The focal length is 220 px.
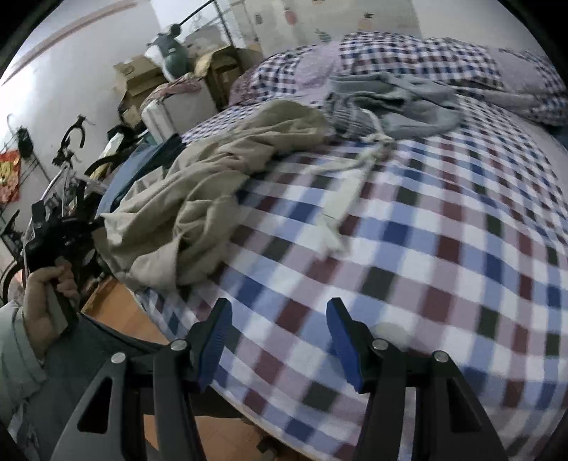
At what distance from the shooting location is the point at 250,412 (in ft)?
0.483

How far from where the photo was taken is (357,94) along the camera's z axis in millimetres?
304

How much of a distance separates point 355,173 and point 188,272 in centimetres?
21.1

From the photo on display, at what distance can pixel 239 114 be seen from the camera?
75.5cm

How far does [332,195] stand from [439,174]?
0.151 m

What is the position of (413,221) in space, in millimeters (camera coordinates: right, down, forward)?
(114, -22, 161)

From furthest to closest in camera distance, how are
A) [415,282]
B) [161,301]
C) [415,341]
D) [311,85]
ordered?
[311,85] > [161,301] > [415,282] > [415,341]

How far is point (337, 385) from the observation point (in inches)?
4.85

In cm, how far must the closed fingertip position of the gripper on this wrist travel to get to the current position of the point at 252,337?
6.0

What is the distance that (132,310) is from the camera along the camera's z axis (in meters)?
0.898

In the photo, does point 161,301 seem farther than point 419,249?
Yes

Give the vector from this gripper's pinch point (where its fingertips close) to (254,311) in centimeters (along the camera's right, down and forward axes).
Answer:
(-2.3, 1.8, 4.7)

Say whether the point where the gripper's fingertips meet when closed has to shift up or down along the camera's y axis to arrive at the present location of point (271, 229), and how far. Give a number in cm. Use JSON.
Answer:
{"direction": "up", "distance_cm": 5.4}

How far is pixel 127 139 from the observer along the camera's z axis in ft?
4.029

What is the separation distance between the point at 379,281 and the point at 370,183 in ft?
0.362

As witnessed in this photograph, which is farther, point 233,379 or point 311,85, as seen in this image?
point 311,85

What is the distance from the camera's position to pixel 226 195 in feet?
0.768

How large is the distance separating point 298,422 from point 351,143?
0.366 m

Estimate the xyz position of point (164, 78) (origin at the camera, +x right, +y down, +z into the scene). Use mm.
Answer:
(-862, -1255, 1093)

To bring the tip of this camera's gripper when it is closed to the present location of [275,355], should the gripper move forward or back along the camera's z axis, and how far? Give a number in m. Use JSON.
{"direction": "forward", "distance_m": 0.023}

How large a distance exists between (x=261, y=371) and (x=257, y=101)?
1.018 meters

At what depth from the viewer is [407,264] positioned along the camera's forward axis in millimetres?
144

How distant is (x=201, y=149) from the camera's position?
30.6 cm

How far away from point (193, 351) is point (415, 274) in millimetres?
148

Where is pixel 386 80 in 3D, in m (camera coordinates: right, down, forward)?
(0.247, -0.386, 0.353)

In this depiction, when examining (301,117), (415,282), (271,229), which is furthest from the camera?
(301,117)

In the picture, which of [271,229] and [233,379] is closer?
[233,379]
